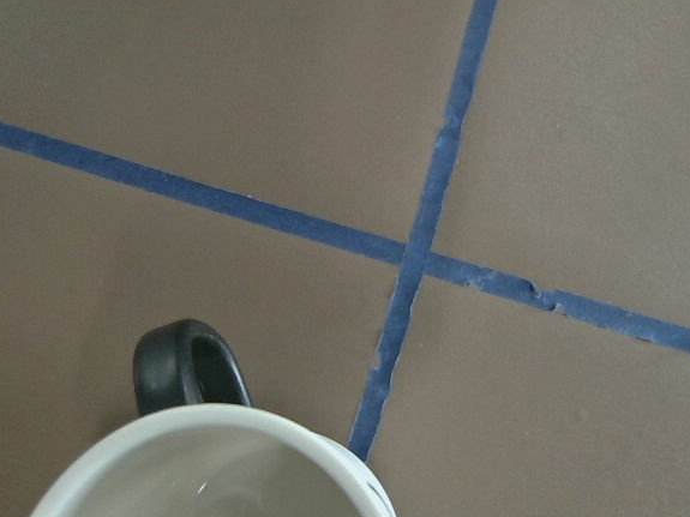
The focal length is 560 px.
Can you tell if point [31, 24] is more than 200 mm away from the camera?
=> yes
Along the viewing direction, how far away is point [369, 260]?
=> 227 mm
Looking at this photo, what's the depth of point [535, 36]?
=> 239 mm
Give me the range from the camera to point [47, 140].
=> 235 mm
How much is the distance from point [511, 130] to point [673, 194]?
=> 72 mm
Guess how far point [673, 194] is from the lens.
=> 229 mm
Find the distance between point [450, 284] and the camera.
=> 225 mm
Depth reading at point [511, 130]?
=> 233 mm
